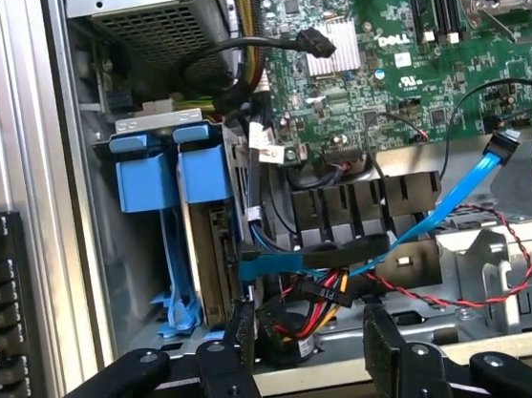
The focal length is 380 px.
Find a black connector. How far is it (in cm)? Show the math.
Position in the image: (310, 40)
Edges: (297, 35), (334, 50)
Size in the image = sqrt((334 - 297)^2 + (50 - 35)^2) = 40 px
Real size: about 2.8 cm
Distance from the camera = focal length * real size / size in the image = 380 * 2.8 / 40 = 26.6 cm
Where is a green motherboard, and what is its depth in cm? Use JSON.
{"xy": [408, 77], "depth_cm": 32.5}
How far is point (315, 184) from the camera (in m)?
0.31
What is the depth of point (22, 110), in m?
0.35
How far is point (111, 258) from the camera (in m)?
0.19
